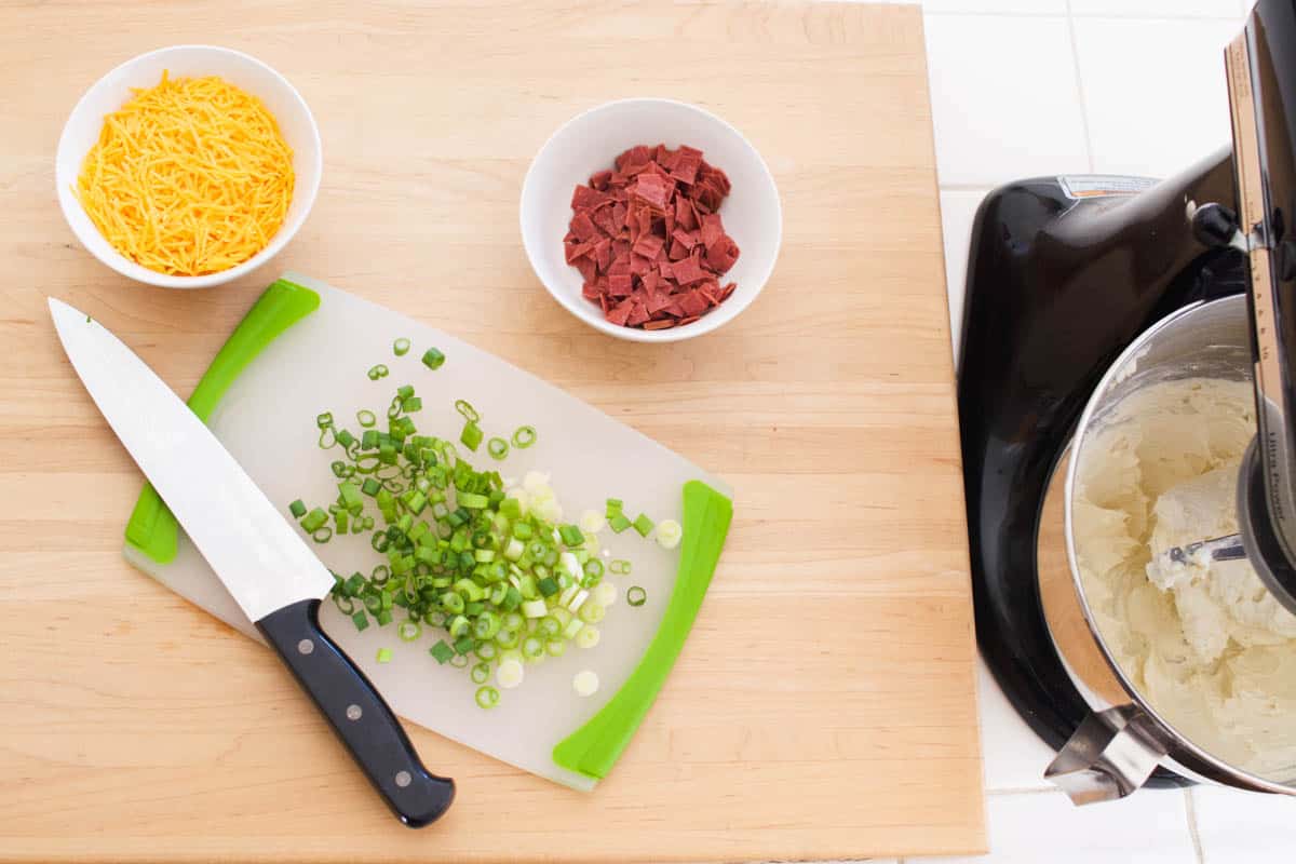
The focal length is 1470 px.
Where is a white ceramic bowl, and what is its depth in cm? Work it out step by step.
Location: (150, 77)
Edges: (54, 170), (313, 123)
Apparent size = √((313 - 54)² + (170 - 123)²) = 263 px
Actual size ≈ 13.2 cm
Depth = focal length × actual size / apparent size = 1470 × 13.2 / 263 = 73.8 cm
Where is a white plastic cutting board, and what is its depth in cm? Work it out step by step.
Location: (504, 403)
Edges: (260, 356), (634, 667)
Apparent size = √((634 - 260)² + (667 - 356)²) = 486 px
Actual size ≈ 24.9 cm
Depth = focal length × actual size / apparent size = 1470 × 24.9 / 486 = 75.3 cm
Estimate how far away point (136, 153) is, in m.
0.729
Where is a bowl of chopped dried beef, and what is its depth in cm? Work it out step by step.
Location: (650, 220)
Edges: (524, 184), (778, 254)
Apparent size = √((778 - 524)² + (254 - 184)²) = 263 px
Actual size ≈ 13.4 cm
Depth = focal length × actual size / apparent size = 1470 × 13.4 / 263 = 74.9 cm
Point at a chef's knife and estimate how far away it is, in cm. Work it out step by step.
Location: (252, 558)
Edges: (61, 302), (434, 819)
Apparent size = √((434 - 61)² + (819 - 302)²) = 638 px
Actual size ≈ 31.1 cm
Depth = focal length × actual size / apparent size = 1470 × 31.1 / 638 = 71.7 cm
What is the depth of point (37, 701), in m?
0.714
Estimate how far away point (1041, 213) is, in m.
0.785
